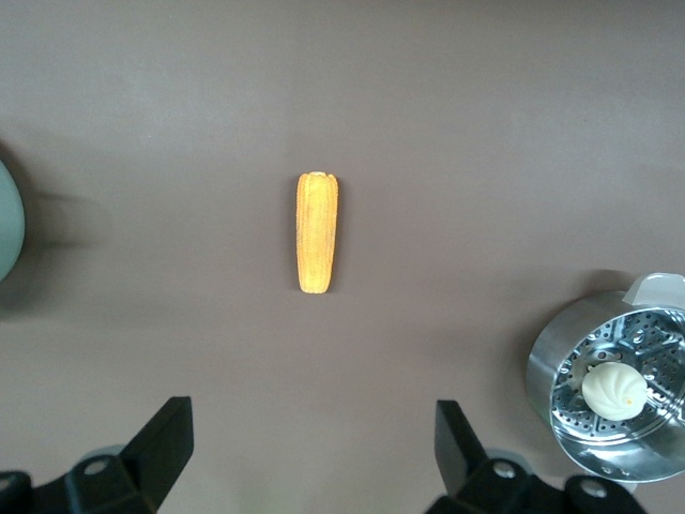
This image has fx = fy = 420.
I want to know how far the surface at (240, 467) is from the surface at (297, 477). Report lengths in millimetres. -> 88mm
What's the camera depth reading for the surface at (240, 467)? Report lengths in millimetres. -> 632mm
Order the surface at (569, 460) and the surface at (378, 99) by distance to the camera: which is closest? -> The surface at (378, 99)
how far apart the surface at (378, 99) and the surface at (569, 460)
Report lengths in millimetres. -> 595mm
